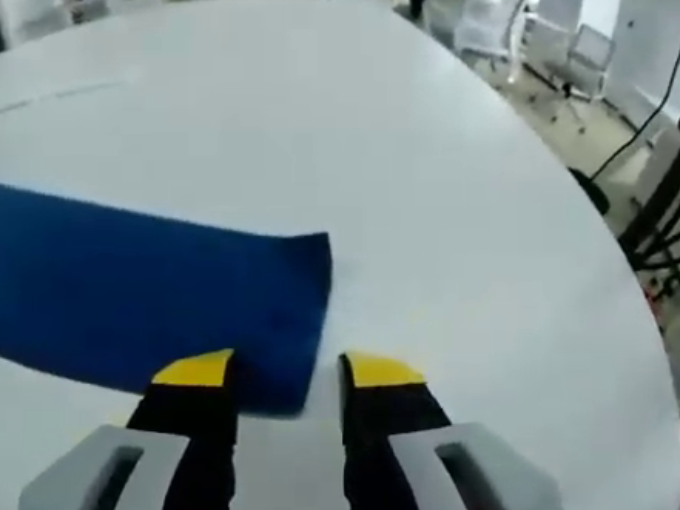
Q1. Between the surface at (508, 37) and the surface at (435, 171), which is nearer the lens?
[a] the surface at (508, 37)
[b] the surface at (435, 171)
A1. [b]

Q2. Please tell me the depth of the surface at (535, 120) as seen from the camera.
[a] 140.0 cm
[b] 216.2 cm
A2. [b]

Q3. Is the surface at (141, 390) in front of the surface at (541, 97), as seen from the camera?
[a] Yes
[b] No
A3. [a]

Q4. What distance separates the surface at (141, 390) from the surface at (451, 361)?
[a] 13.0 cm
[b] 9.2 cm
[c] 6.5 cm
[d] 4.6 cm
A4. [a]

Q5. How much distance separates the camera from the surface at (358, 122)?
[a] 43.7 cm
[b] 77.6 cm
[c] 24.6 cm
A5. [c]

